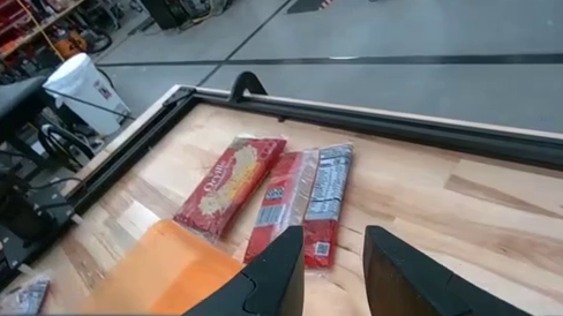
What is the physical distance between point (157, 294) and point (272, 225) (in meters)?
0.162

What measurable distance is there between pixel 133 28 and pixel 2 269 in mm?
5865

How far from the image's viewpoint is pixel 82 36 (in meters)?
5.351

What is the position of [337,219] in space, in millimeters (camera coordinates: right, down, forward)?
(57, 63, 378)

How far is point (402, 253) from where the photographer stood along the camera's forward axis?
0.275ft

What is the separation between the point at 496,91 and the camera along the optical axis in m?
1.863

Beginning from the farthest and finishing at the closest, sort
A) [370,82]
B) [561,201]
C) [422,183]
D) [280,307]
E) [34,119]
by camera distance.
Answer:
[370,82], [34,119], [422,183], [561,201], [280,307]

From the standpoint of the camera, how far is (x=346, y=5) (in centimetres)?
351.6

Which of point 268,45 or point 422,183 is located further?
point 268,45

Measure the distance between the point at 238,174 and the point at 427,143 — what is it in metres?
0.240

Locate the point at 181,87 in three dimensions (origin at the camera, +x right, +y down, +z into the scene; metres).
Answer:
(-0.216, -0.153, 0.844)

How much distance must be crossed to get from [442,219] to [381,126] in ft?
0.480

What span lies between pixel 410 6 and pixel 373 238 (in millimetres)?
3242

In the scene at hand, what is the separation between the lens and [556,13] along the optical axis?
209.9cm

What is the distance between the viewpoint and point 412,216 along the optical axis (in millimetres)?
351

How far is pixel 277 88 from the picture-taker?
294.3 centimetres

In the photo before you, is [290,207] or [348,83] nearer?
[290,207]

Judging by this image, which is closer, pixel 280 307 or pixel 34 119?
pixel 280 307

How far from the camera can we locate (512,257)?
0.921 ft

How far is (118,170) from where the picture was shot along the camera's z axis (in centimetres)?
71.1

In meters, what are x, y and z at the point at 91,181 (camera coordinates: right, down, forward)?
(-0.356, 0.046, 0.724)

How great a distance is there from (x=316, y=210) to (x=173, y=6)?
5.290m

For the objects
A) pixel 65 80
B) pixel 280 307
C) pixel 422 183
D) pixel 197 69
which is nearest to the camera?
pixel 280 307
